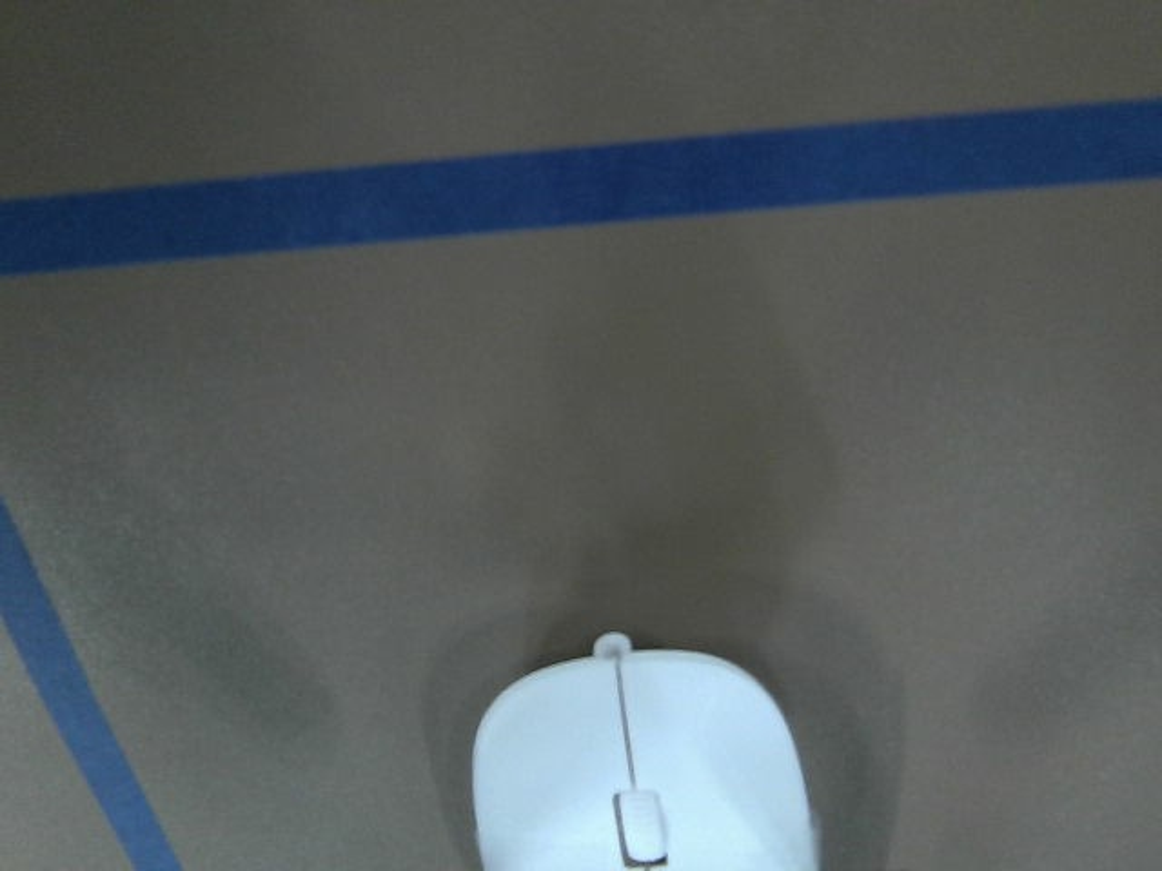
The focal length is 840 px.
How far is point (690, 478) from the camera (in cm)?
13.2
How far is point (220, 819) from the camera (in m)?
0.170
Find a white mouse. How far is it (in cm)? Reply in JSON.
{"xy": [623, 757], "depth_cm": 13.7}
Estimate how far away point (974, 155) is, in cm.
10.9
